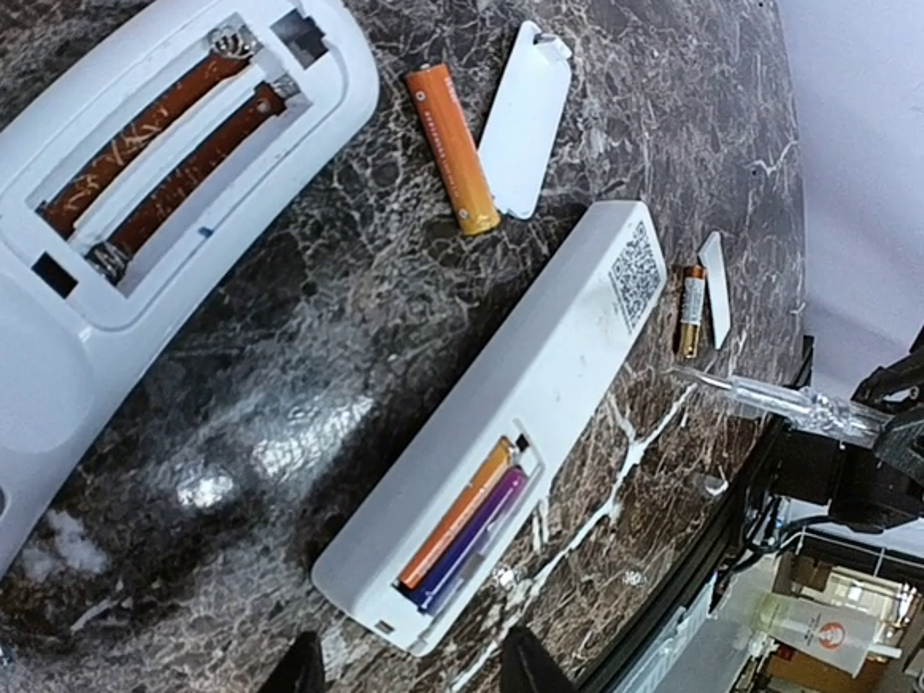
Counting pixel rows from the top of the image, which of the orange battery at (x=432, y=88) or the gold-ended battery at (x=693, y=299) has the higher row index?

The gold-ended battery.

Trading the positions of the gold-ended battery at (x=693, y=299) and the orange battery at (x=432, y=88), which of them, the gold-ended battery at (x=693, y=299) or the orange battery at (x=432, y=88), moves to the right?

The orange battery.

If you sort the orange battery at (x=432, y=88) and the gold-ended battery at (x=693, y=299) by negative x ascending, which is at index 0, the orange battery at (x=432, y=88) or the gold-ended battery at (x=693, y=299)?

The gold-ended battery.

Using a depth slice that isolates whichever of the gold-ended battery at (x=693, y=299) and the orange battery at (x=432, y=88) is nearer, would the slice contain the orange battery at (x=432, y=88)?

Yes.

